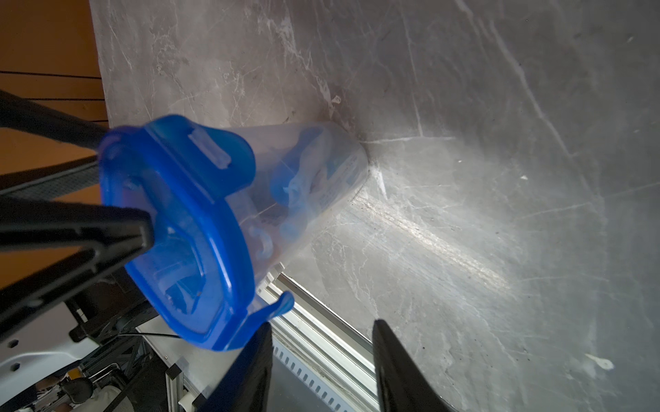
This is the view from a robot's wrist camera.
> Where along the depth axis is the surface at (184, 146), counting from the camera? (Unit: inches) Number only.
2.8
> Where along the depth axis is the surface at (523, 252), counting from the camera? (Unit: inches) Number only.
6.1
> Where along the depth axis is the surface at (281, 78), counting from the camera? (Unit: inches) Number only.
8.1
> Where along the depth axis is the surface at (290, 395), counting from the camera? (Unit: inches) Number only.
14.6
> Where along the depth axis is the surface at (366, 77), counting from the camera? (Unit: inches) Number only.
6.7
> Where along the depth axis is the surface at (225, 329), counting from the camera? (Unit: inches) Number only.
3.1
